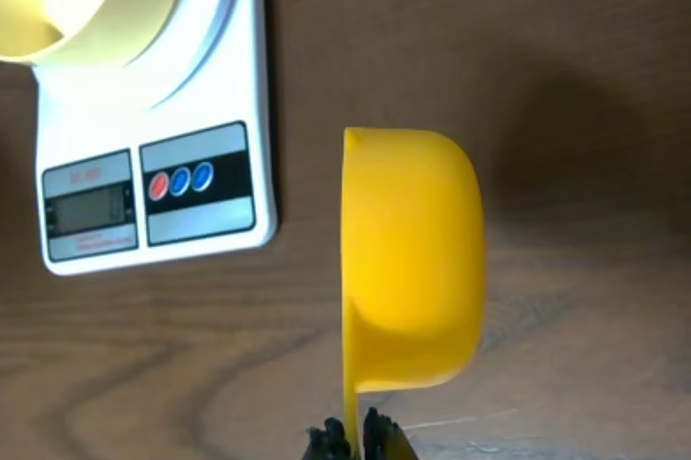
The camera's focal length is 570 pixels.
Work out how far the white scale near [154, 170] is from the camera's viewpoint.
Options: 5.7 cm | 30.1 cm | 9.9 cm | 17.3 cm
30.1 cm
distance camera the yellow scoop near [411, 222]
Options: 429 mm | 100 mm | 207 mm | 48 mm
100 mm
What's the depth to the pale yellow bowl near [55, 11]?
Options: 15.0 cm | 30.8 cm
30.8 cm
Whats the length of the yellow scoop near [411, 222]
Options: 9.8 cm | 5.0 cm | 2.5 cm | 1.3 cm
5.0 cm
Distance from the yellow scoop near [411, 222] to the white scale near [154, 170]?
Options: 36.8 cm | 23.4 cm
23.4 cm
